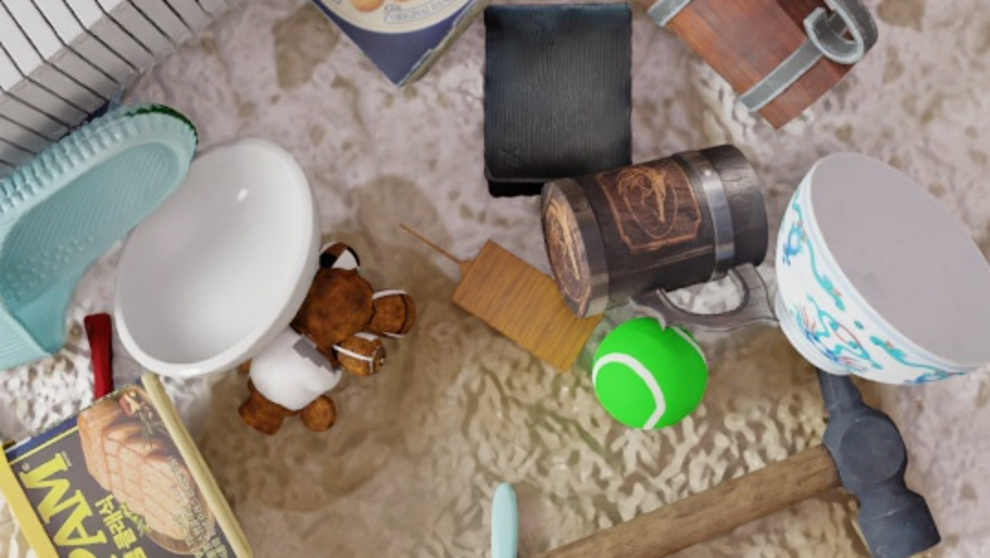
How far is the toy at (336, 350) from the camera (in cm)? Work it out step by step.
Edge pixels: (353, 249), (242, 420)
Actual size parallel to the image plane: about 12.1 cm
Apparent size = sqrt((353 - 242)^2 + (420 - 249)^2) = 204 px
Focal length: about 1680 px
Distance from the camera = focal length * actual size / apparent size = 1680 * 12.1 / 204 = 99.6 cm
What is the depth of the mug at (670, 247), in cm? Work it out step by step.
Edge pixels: (543, 235), (769, 235)
Actual size parallel to the image plane: about 12.9 cm
Apparent size = 769 - 543 = 226 px
Distance from the camera = focal length * actual size / apparent size = 1680 * 12.9 / 226 = 95.9 cm
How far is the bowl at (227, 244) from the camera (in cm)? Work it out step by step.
Edge pixels: (215, 146), (215, 374)
Actual size parallel to the image plane: about 13.4 cm
Apparent size = 374 - 146 = 228 px
Distance from the camera = focal length * actual size / apparent size = 1680 * 13.4 / 228 = 98.7 cm
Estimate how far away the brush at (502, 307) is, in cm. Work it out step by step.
Edge pixels: (401, 224), (586, 344)
Actual size parallel to the image plane: about 13.2 cm
Apparent size = sqrt((586 - 401)^2 + (344 - 224)^2) = 221 px
Distance from the camera = focal length * actual size / apparent size = 1680 * 13.2 / 221 = 100.3 cm
